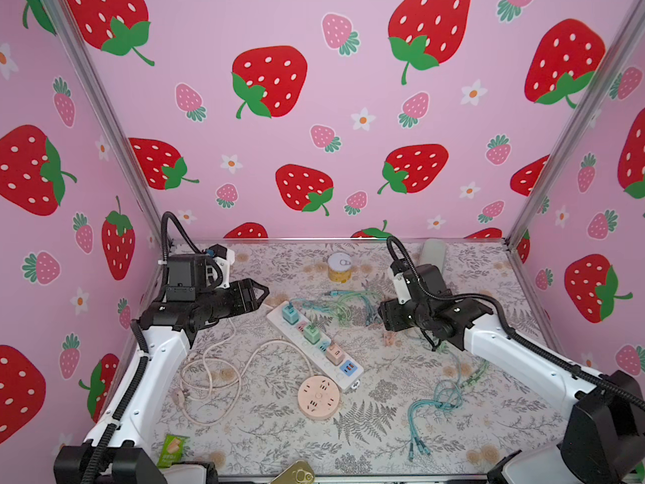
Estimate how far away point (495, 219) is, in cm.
121.5
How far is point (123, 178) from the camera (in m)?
1.035
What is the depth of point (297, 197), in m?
1.154
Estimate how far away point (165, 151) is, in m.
1.030
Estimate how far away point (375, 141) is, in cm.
100.9
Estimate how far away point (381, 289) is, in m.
1.117
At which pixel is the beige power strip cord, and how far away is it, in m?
(235, 405), 0.889 m
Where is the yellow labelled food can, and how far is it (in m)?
(339, 264), 1.105 m
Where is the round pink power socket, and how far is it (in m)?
(319, 396), 0.873 m
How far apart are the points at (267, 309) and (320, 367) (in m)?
0.249
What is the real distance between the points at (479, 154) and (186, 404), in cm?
103.5
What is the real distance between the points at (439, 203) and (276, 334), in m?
0.663
